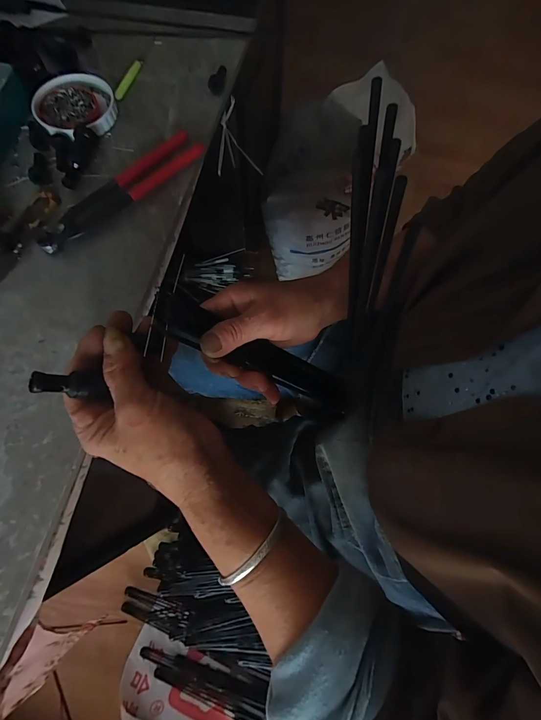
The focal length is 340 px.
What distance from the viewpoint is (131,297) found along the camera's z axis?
32.9 cm

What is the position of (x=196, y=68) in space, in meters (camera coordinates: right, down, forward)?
(-0.094, -0.372, 0.429)

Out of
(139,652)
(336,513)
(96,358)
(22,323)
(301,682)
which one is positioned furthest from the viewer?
(139,652)

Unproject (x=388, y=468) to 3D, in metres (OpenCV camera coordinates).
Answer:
(0.077, 0.071, 0.220)

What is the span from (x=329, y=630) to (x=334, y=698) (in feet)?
0.098

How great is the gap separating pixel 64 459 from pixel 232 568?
17.4 centimetres

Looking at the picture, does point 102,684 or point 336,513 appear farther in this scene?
point 102,684

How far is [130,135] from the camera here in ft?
1.282

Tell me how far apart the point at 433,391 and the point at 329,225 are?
0.862 m

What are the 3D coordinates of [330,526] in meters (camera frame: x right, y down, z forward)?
(0.074, 0.206, 0.416)

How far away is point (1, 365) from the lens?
30.7cm

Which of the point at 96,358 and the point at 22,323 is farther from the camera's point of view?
the point at 22,323

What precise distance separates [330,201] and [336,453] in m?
0.712

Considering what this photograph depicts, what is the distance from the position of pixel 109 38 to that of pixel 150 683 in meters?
1.347

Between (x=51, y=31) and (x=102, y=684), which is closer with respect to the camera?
(x=51, y=31)

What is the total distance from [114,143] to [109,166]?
0.108 feet

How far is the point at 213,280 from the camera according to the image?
46.54 inches

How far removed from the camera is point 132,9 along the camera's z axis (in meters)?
0.466

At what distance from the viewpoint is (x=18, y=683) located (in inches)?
12.24

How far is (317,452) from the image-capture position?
433 mm

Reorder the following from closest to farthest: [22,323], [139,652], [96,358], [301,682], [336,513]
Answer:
1. [301,682]
2. [96,358]
3. [22,323]
4. [336,513]
5. [139,652]

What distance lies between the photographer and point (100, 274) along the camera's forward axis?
1.100ft

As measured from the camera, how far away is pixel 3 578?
0.844 ft
